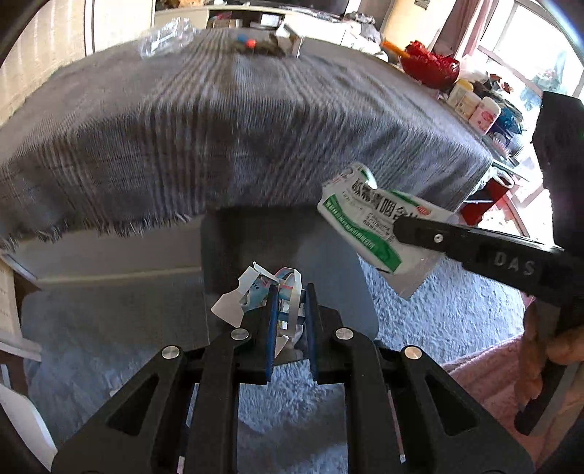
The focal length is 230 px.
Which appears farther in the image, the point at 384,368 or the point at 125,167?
the point at 125,167

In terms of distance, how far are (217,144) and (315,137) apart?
0.087 m

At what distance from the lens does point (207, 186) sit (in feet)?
0.694

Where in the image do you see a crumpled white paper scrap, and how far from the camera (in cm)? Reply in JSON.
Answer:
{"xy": [256, 292], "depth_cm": 13.3}

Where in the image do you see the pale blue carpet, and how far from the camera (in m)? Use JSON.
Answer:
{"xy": [456, 292], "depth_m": 0.591}

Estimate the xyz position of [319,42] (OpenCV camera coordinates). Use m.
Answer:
(0.069, -0.494, 0.416)

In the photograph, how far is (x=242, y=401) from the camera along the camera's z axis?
1.100 ft

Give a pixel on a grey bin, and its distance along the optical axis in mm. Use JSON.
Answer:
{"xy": [234, 248], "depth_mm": 251}

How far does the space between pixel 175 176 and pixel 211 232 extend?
8.7 cm

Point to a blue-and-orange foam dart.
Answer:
[248,43]

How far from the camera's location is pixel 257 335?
0.258 ft

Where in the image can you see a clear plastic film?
(164, 37)

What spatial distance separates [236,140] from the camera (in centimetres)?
17.2

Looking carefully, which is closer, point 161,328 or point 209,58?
point 209,58

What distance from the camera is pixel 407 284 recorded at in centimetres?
14.8

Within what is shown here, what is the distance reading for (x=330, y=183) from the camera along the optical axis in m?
0.183

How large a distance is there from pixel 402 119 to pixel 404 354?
0.234m

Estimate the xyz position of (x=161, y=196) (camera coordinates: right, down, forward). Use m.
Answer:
(-0.134, -0.040, 0.200)

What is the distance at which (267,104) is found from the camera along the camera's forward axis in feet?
0.506

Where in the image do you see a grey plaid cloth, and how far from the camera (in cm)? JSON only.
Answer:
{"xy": [219, 128], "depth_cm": 15.7}

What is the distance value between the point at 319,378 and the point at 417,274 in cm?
11.2

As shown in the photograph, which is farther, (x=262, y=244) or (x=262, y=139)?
(x=262, y=244)

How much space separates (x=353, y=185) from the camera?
171mm
